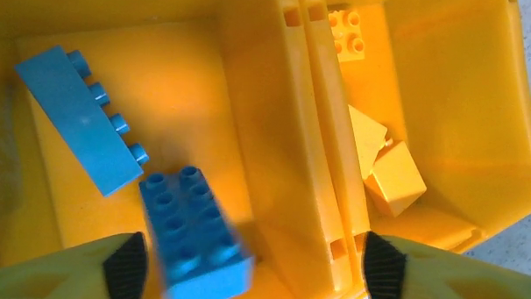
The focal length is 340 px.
For a loop over y counting up from 0 in top-left-origin pixel coordinates, which is reached first, the blurred blue lego located at [196, 242] or the oblong blue lego located at [80, 118]?

the oblong blue lego

With col = int(2 * x / width), which index would the oblong blue lego located at [80, 118] get, column 1 or column 0?

column 0

Split the photo with one vertical cut so the blurred blue lego located at [196, 242] and the oblong blue lego located at [80, 118] land in different parts: is the blurred blue lego located at [196, 242] in the right or left part?

right

